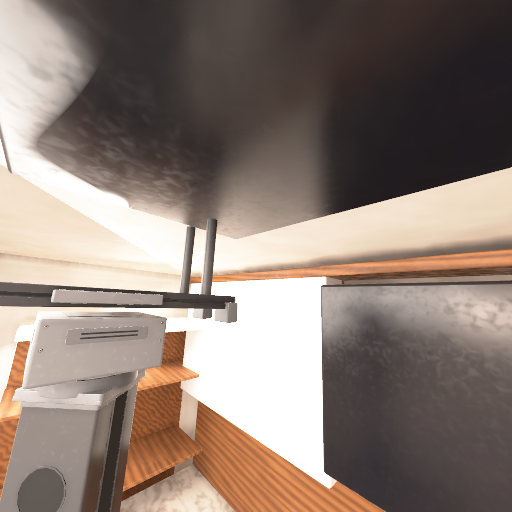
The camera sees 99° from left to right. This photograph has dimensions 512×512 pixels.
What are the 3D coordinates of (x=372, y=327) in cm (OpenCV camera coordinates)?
(50.5, 31.0, 94.6)

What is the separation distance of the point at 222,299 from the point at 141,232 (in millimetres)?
482

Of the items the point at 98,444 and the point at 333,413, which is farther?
the point at 333,413

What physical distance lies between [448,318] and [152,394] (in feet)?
7.79

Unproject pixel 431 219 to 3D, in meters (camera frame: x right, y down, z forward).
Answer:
(0.505, -0.105, 0.628)

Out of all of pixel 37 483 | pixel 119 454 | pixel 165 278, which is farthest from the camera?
pixel 165 278

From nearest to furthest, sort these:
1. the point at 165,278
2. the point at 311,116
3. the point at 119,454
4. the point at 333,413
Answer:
the point at 311,116
the point at 119,454
the point at 333,413
the point at 165,278

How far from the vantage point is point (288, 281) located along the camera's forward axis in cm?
139.5

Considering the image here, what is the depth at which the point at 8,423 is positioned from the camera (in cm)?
144.6

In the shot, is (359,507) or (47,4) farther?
(359,507)

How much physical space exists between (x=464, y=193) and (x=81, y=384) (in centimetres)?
88.4

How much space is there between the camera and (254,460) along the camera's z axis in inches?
62.62

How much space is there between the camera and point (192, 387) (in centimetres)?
194.2

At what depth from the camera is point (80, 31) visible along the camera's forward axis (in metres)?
0.21

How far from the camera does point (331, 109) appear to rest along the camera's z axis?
0.28 m

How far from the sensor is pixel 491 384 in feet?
2.24

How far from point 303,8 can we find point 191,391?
2.34 m

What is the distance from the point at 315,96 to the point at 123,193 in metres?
0.49

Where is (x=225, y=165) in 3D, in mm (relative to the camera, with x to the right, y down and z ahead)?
(-58, -171, 412)

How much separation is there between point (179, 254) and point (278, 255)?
1.922ft

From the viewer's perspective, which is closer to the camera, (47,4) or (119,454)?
(47,4)

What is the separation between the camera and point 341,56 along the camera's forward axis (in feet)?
0.73

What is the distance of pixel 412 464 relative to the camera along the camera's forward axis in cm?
77.8
